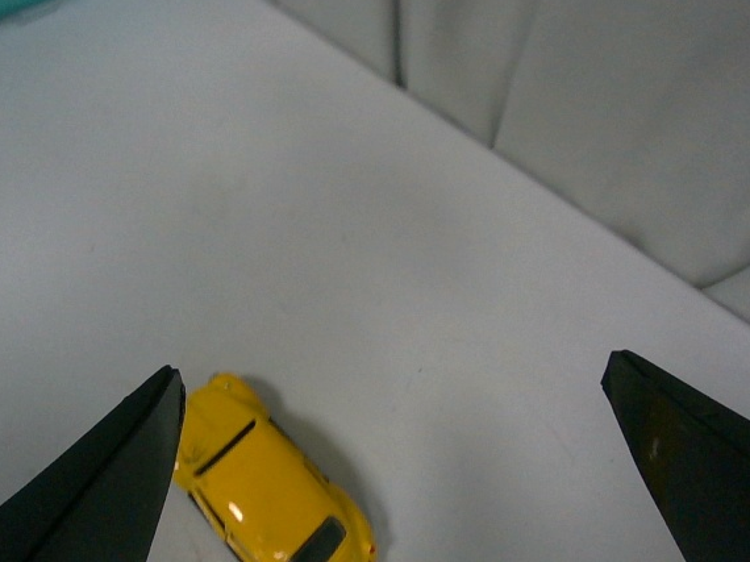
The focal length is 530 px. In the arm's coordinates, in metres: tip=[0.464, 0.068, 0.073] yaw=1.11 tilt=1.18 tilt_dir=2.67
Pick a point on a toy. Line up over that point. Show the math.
Toy: at (270, 483)
Going straight down, the gripper lands at: (337, 504)
Offset right in the image ~ -0.025 m
Offset up in the image ~ 0.005 m
Image right, in the arm's axes = (cos(yaw), sin(yaw)) = (cos(1.11), sin(1.11)) = (0.445, 0.896)
Image up, in the arm's axes = (-sin(yaw), cos(yaw)) = (-0.896, 0.445)
Move = offset right * image right + offset up * image up = -0.025 * (0.445, 0.896) + 0.005 * (-0.896, 0.445) = (-0.016, -0.020) m
Target = tip + move = (0.464, 0.068) + (-0.016, -0.020) = (0.448, 0.048) m
Distance to move = sqrt((-0.016)**2 + (-0.020)**2) = 0.026 m
Lined up to begin with (within 0.02 m)? 0.026 >= 0.02, so no
